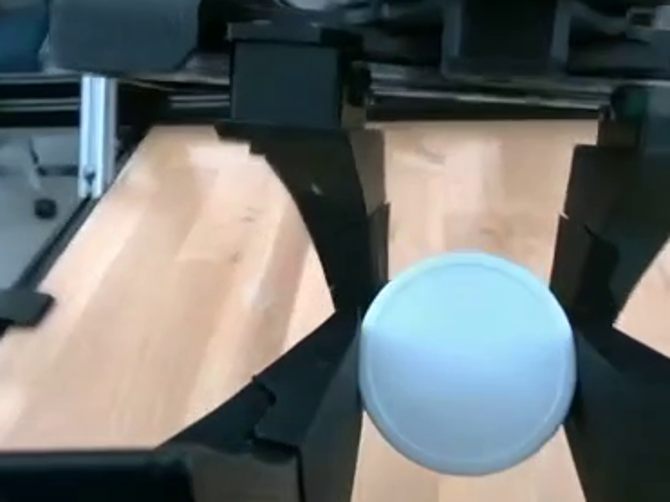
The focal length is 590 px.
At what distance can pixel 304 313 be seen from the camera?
366 millimetres

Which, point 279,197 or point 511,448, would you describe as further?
point 279,197

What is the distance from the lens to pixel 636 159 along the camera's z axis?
115 millimetres

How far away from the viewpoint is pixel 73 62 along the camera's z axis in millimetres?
118

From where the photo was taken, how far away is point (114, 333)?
0.378m

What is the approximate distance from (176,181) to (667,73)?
1.385 feet

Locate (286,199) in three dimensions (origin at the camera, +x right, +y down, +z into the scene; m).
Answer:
(-0.036, -0.040, 0.452)

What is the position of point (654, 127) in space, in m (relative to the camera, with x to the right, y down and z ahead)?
(0.064, -0.025, 0.111)

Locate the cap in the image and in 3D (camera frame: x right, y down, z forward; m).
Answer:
(466, 362), at (0.020, 0.017, 0.089)

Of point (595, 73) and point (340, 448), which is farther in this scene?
point (595, 73)

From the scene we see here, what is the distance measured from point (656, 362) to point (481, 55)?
0.203 feet

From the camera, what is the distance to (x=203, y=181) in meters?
0.483

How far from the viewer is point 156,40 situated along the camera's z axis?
4.56 inches

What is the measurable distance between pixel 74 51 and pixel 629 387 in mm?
114

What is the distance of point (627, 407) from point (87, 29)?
0.114 meters

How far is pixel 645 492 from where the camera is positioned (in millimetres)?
68

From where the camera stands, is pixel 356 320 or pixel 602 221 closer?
pixel 356 320

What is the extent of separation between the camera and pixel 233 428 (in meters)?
0.064
